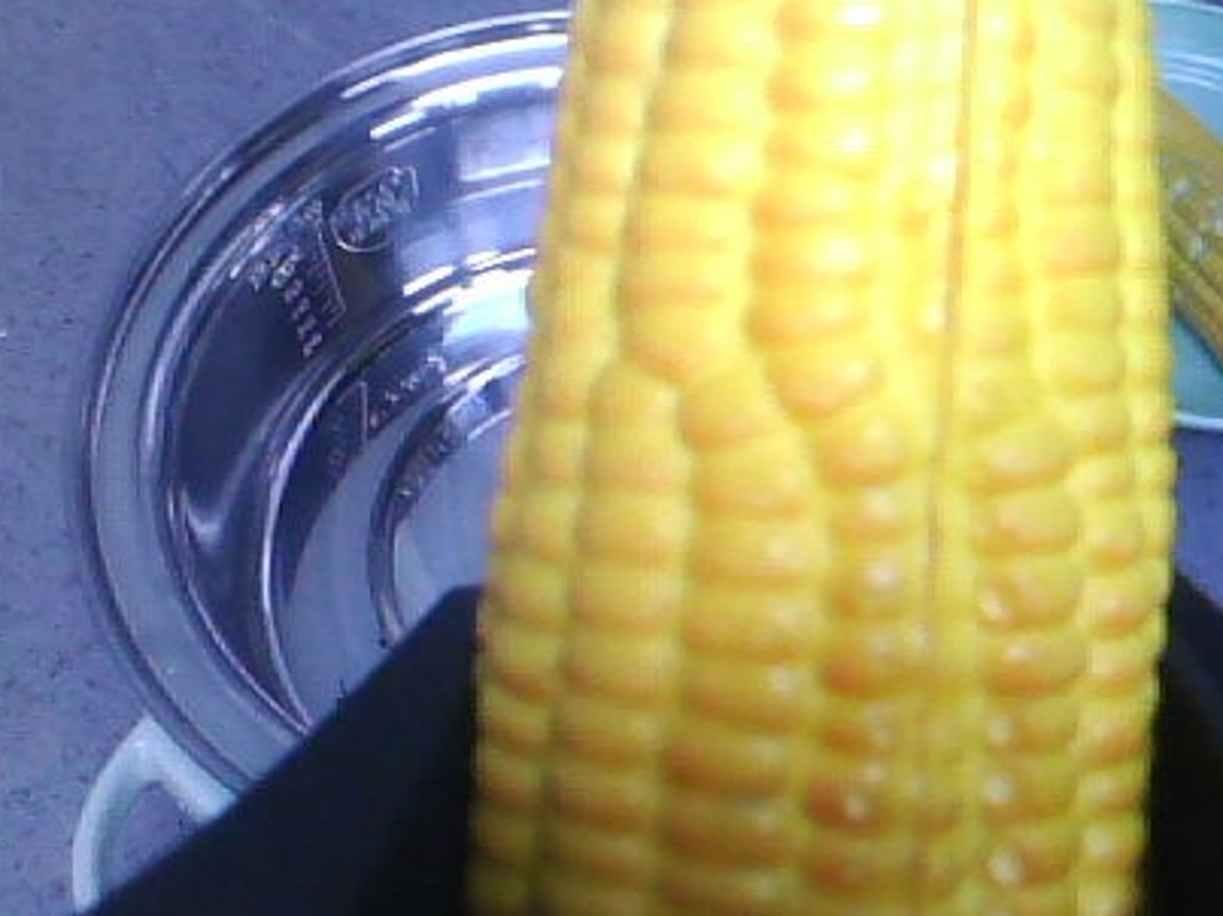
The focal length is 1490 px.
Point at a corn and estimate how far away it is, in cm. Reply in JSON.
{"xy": [826, 577], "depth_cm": 8.6}
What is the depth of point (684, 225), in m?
0.088
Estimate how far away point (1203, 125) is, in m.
0.557
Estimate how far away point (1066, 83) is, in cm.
9.2
